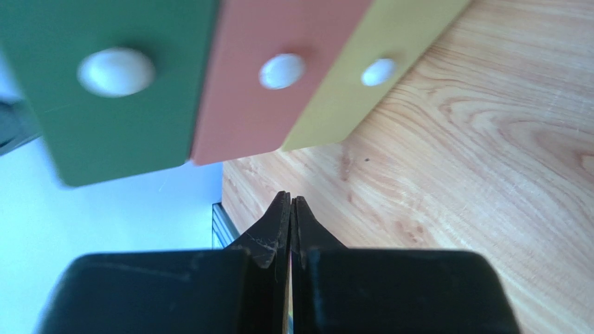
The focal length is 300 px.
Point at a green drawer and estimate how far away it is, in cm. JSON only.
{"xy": [120, 137], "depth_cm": 14.6}
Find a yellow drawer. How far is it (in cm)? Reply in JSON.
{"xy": [403, 24], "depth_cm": 16.1}
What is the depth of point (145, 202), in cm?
61.1
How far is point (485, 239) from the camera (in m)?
0.188
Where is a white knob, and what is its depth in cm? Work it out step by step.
Location: (116, 71)
Opposite edges: (79, 81), (152, 63)
Span in pixels = √((152 − 79)² + (81 − 63)²) = 75 px
Real span ≈ 2.8 cm
Distance = focal length × real span ÷ span in pixels = 300 × 2.8 ÷ 75 = 11.2 cm
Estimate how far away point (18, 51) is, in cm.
9.6
